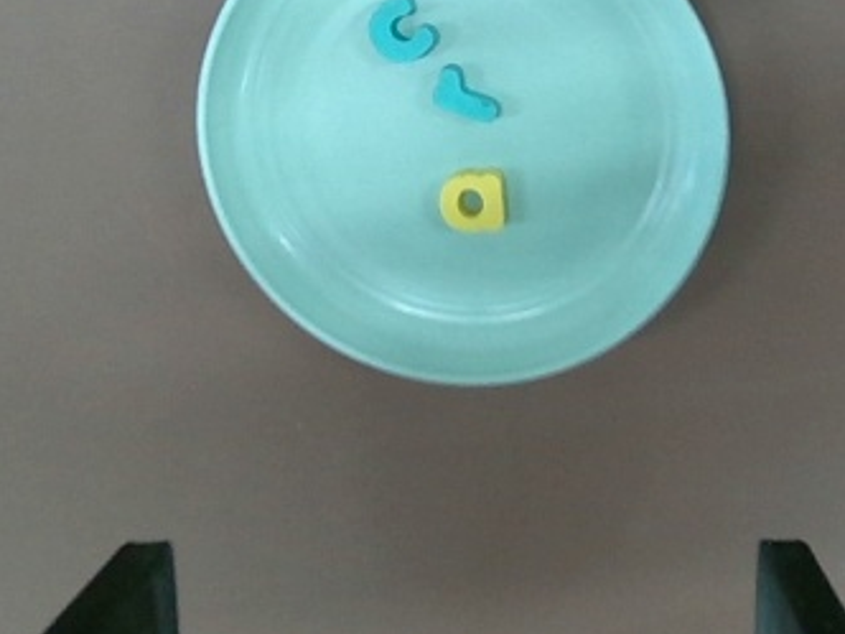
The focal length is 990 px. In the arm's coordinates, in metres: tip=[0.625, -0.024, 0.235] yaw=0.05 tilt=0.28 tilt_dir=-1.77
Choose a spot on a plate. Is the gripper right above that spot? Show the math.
Plate: at (449, 240)
Spot straight below the gripper: (544, 140)
Gap right in the picture ≈ -0.039 m
Gap up in the picture ≈ -0.041 m
Picture right, in the arm's axes = (cos(yaw), sin(yaw)) = (cos(0.05), sin(0.05)) = (0.999, 0.050)
Picture up, in the arm's axes = (-sin(yaw), cos(yaw)) = (-0.050, 0.999)
Move = gap right * picture right + gap up * picture up = -0.039 * (0.999, 0.050) + (-0.041) * (-0.050, 0.999) = (-0.037, -0.043) m
New position = tip + move = (0.625, -0.024) + (-0.037, -0.043) = (0.588, -0.067) m
Distance to move = sqrt((-0.037)^2 + (-0.043)^2) = 0.057 m
Lined up (within 0.02 m)? 0.057 >= 0.02, so no
